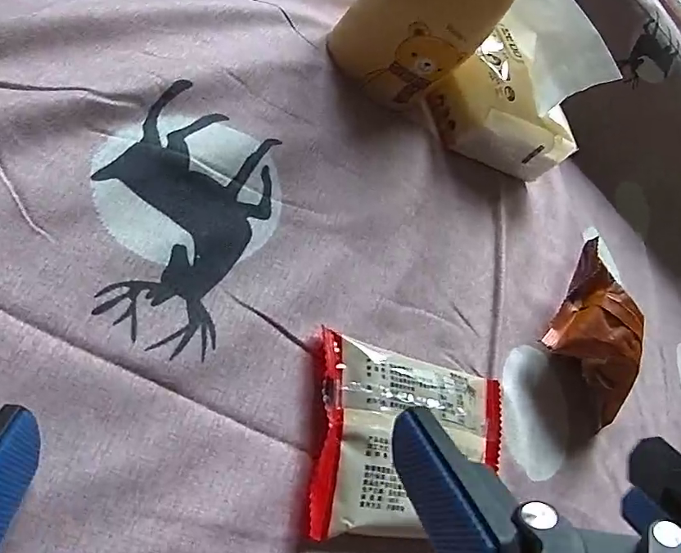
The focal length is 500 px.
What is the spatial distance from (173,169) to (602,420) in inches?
10.67

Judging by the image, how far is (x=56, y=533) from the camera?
98 mm

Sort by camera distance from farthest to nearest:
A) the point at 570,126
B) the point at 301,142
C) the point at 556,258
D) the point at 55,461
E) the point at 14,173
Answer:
the point at 570,126
the point at 556,258
the point at 301,142
the point at 14,173
the point at 55,461

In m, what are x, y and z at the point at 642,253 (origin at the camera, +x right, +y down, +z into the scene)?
(0.325, -0.024, 0.464)

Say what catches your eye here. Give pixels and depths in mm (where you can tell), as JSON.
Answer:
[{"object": "cream tissue pack", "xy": [507, 112], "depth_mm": 270}, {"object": "orange snack bag", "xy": [597, 337], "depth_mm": 238}, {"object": "yellow bear bottle", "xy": [437, 6], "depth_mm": 224}, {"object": "flat red-edged cream snack packet", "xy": [384, 439]}]

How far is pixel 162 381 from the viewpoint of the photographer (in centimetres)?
13.3

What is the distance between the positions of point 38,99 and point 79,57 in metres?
0.028

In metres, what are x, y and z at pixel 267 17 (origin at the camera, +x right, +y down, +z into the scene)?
(-0.033, -0.137, 0.240)

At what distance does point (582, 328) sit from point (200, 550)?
0.210 m

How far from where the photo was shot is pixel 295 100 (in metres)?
0.222

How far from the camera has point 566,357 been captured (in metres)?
0.280

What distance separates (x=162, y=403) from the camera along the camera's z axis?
13.1 cm

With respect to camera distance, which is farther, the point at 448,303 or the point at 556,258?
the point at 556,258

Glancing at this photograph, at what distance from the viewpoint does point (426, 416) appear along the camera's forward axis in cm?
11.4

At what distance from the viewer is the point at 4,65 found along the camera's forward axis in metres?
0.134

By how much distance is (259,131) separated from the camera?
0.649 feet
